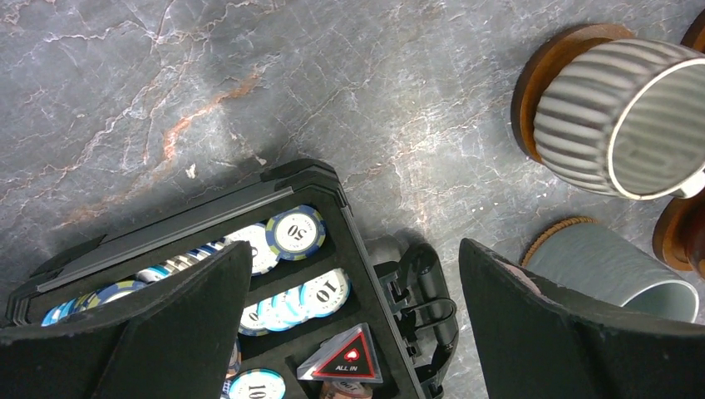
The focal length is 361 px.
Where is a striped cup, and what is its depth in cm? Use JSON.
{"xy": [619, 115], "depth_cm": 19.8}
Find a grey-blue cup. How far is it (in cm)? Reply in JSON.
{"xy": [611, 269], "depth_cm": 27.0}
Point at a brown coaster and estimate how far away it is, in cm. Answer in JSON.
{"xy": [533, 84], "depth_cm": 25.8}
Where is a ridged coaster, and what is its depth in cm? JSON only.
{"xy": [543, 236], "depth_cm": 32.8}
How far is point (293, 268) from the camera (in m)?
0.239
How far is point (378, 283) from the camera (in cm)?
25.2
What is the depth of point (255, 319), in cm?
25.3
